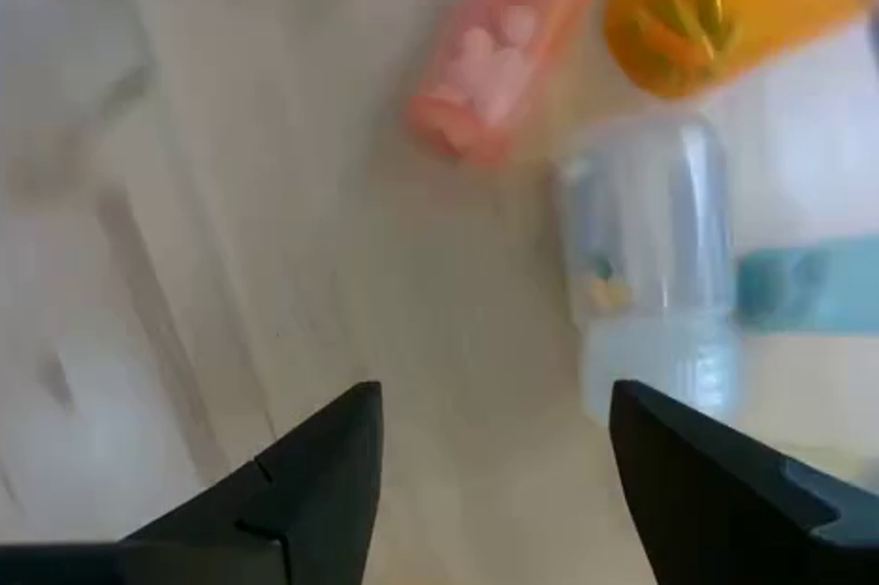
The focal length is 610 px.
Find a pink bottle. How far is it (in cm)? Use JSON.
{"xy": [514, 21], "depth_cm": 13.0}
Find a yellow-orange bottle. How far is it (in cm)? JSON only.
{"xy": [693, 25], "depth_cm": 13.4}
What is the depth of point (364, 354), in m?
0.131
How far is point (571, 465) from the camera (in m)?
0.145
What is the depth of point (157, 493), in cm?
24.8
